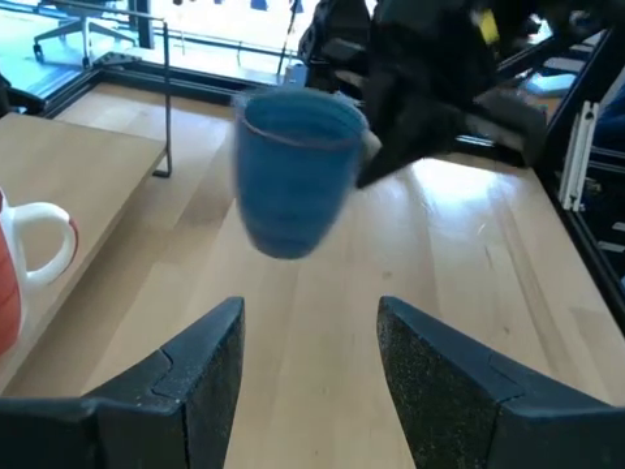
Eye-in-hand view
how far from the blue mug are the gripper tips right now
Report lengths in metres.
Estimated at 0.165 metres.
